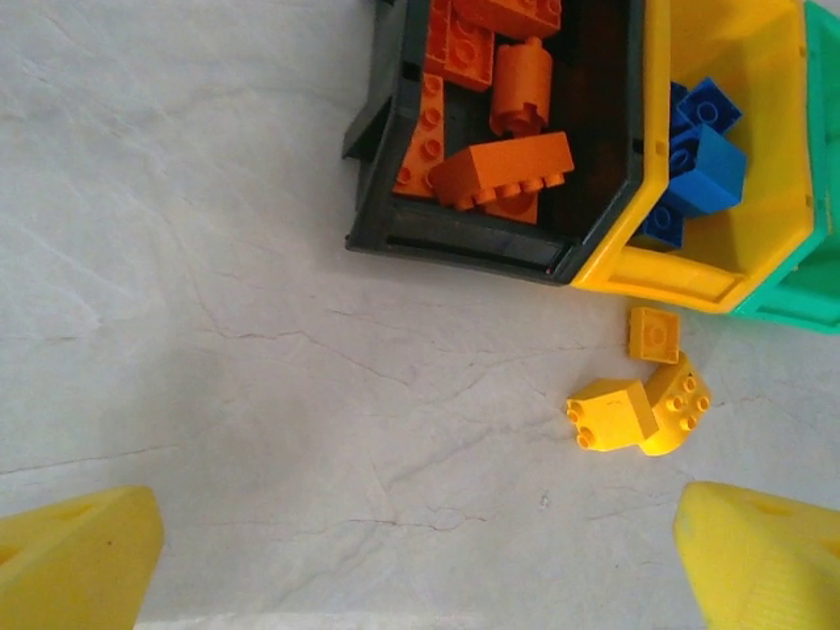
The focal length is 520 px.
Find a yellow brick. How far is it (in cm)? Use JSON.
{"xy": [610, 414], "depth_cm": 28.0}
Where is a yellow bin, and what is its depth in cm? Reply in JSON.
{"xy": [744, 45], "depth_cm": 31.0}
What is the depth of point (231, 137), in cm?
23.7
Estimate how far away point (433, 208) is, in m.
0.224
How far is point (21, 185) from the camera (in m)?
0.202
